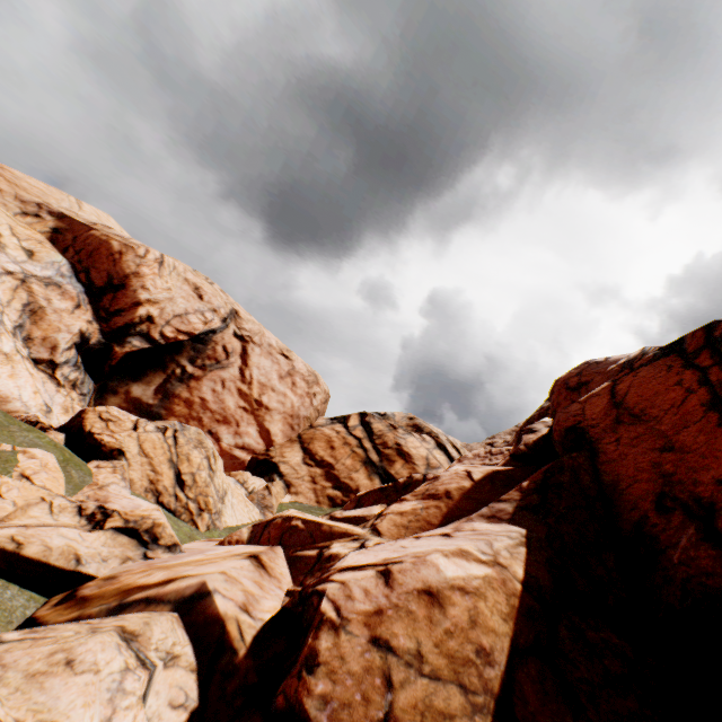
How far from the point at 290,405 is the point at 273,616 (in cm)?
3029

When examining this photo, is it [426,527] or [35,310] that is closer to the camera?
[426,527]

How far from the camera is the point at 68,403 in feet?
76.2

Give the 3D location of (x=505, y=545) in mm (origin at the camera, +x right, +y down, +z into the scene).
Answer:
(3501, 4455, 8719)

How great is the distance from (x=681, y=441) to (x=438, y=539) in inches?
313

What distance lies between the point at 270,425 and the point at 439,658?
31.4 meters

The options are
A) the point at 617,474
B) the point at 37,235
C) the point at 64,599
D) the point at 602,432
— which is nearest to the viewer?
the point at 64,599

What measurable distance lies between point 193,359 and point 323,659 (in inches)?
1221

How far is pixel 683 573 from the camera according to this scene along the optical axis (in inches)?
351

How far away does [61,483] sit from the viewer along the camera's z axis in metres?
13.7

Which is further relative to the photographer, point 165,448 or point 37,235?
point 37,235

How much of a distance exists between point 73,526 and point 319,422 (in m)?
29.2

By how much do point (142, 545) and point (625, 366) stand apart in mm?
19312

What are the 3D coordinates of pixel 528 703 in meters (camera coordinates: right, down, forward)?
(2.87, 5.87, 6.19)

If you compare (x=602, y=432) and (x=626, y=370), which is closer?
(x=602, y=432)

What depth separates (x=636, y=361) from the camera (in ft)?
47.1

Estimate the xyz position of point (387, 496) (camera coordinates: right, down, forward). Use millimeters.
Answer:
(1275, 6537, 17359)

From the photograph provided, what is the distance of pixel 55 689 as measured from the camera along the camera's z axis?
4824 mm

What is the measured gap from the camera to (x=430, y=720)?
5297mm

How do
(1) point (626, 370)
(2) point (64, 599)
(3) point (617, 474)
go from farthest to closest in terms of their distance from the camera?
1. (1) point (626, 370)
2. (3) point (617, 474)
3. (2) point (64, 599)

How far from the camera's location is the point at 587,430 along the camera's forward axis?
13258 millimetres

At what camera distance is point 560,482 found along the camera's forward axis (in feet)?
37.6

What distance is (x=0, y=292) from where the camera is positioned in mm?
21547
